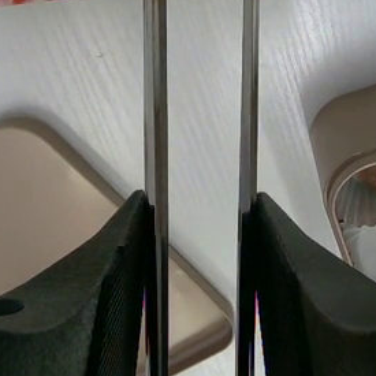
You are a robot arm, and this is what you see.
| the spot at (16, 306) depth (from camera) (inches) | 3.0 |
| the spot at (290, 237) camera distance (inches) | 4.3 |
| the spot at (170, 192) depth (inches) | 11.2 |
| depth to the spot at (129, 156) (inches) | 10.8 |
